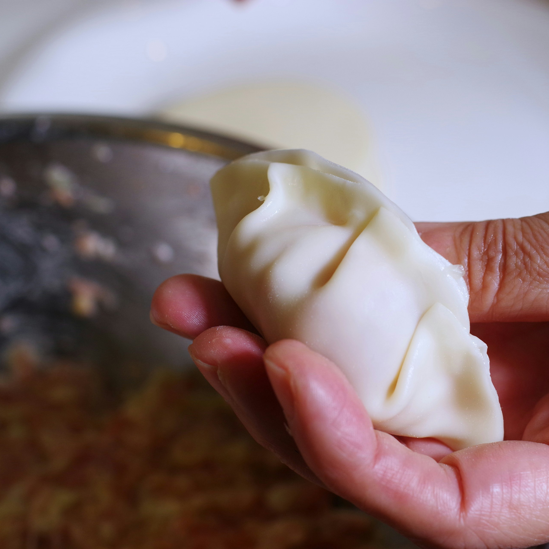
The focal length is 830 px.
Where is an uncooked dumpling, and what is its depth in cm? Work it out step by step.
Location: (356, 291)
Endpoints: (230, 165), (499, 439)
Size in the image = sqrt((499 - 230)^2 + (439 - 165)^2) = 384 px
True size: about 7.3 cm
Depth = focal length * true size / size in the image = 830 * 7.3 / 384 = 15.8 cm
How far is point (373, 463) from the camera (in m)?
0.143
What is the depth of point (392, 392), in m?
0.157
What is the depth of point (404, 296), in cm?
15.6
